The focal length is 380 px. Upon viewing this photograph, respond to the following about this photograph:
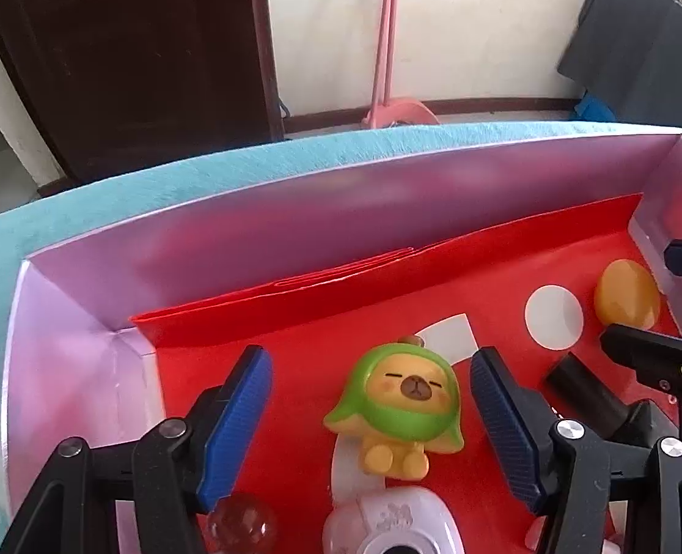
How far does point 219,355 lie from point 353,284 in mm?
62

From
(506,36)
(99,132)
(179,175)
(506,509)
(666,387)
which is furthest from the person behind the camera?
(506,36)

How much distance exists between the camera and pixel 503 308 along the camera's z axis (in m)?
0.154

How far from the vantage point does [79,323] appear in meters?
0.125

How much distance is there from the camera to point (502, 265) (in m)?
0.158

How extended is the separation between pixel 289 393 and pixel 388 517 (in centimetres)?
6.1

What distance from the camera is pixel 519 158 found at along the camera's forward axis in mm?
119

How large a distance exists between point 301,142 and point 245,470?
17.3 centimetres

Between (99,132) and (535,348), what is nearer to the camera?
(535,348)

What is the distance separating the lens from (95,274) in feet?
0.376

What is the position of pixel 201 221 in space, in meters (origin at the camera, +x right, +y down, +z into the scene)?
(-0.043, -0.016, 0.109)

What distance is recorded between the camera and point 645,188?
0.159 m

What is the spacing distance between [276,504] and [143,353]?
0.084m

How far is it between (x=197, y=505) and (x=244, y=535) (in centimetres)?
5.3

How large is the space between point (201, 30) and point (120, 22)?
20.0 cm

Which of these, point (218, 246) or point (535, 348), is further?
point (535, 348)

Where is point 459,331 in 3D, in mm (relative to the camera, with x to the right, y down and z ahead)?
(49, 23, 151)

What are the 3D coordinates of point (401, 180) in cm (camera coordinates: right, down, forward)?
(1.9, -3.0, 11.6)

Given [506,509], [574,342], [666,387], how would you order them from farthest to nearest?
[574,342]
[506,509]
[666,387]

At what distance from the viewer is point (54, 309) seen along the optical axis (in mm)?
110

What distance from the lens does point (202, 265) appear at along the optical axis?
0.124 m

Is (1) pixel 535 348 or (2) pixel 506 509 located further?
(1) pixel 535 348

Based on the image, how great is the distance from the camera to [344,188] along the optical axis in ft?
0.371
